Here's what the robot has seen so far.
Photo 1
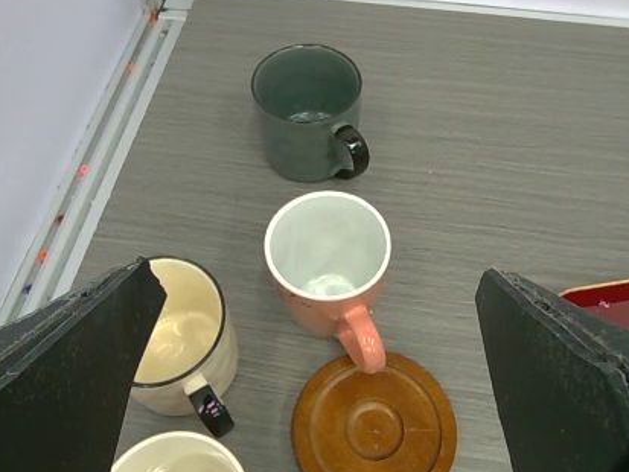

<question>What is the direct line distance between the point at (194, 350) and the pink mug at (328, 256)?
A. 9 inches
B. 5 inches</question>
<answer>B. 5 inches</answer>
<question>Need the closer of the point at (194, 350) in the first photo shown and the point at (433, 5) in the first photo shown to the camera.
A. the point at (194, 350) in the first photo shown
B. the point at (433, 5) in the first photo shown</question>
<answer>A. the point at (194, 350) in the first photo shown</answer>
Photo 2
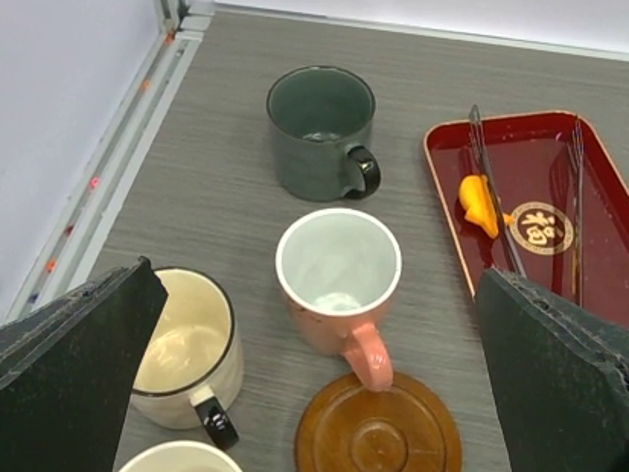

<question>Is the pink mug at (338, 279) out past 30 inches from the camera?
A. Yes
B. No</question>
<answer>B. No</answer>
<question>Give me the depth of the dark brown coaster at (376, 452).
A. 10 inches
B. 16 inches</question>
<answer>B. 16 inches</answer>
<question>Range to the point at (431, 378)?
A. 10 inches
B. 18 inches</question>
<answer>B. 18 inches</answer>
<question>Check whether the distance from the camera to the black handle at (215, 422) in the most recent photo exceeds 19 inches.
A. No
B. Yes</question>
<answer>A. No</answer>
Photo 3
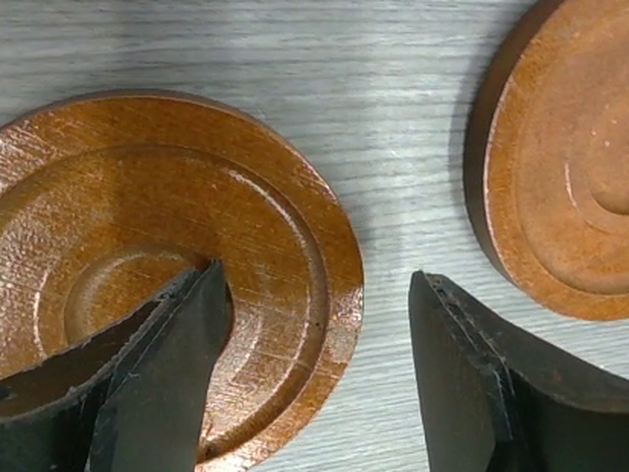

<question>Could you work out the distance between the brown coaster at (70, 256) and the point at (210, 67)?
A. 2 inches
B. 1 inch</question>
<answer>A. 2 inches</answer>
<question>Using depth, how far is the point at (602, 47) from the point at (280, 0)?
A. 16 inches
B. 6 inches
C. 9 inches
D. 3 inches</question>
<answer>D. 3 inches</answer>
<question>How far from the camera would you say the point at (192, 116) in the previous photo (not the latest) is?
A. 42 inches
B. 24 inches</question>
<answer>B. 24 inches</answer>
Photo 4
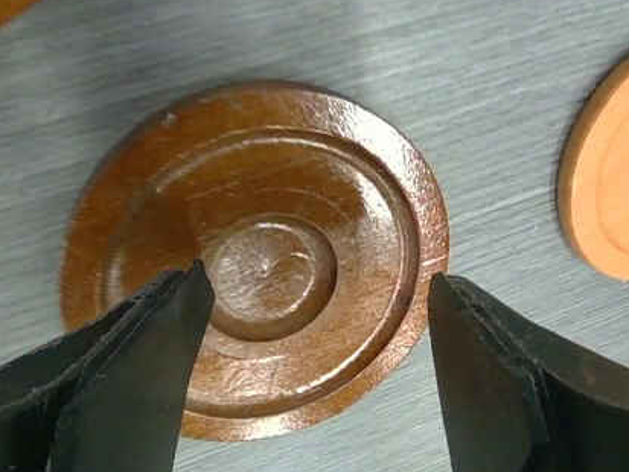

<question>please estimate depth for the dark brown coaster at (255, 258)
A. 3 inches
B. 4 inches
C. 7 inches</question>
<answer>C. 7 inches</answer>
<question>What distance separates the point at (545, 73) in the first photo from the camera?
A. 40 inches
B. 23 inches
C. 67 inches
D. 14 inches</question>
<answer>B. 23 inches</answer>
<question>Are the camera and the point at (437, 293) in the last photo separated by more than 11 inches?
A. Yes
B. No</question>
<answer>B. No</answer>
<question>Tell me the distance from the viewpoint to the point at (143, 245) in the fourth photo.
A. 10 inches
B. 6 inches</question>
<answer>B. 6 inches</answer>
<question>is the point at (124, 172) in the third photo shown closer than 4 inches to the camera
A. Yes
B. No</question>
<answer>B. No</answer>
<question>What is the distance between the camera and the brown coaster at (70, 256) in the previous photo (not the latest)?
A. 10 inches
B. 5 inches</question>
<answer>B. 5 inches</answer>
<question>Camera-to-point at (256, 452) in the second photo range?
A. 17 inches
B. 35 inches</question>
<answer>A. 17 inches</answer>
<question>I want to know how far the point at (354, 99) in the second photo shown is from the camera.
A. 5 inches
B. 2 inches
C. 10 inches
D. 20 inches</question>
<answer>D. 20 inches</answer>
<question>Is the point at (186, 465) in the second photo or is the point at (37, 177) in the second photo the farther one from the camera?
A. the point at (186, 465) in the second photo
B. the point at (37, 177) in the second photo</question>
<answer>B. the point at (37, 177) in the second photo</answer>
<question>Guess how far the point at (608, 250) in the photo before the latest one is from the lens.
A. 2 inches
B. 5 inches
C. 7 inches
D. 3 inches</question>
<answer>C. 7 inches</answer>
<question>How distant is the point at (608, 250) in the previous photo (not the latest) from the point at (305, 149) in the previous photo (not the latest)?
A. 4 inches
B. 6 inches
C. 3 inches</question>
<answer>A. 4 inches</answer>
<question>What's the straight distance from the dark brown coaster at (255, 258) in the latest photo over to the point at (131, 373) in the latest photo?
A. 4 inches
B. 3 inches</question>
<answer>B. 3 inches</answer>
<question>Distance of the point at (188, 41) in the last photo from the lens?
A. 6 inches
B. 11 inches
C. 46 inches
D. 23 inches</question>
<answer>A. 6 inches</answer>
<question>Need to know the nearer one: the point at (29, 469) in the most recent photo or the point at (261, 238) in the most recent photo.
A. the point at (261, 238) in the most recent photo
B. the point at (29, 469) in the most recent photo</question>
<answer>B. the point at (29, 469) in the most recent photo</answer>
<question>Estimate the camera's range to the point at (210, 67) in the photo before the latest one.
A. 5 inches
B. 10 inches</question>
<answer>A. 5 inches</answer>
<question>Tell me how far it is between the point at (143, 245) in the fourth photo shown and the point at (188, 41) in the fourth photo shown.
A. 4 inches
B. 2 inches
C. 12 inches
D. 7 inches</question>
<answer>B. 2 inches</answer>
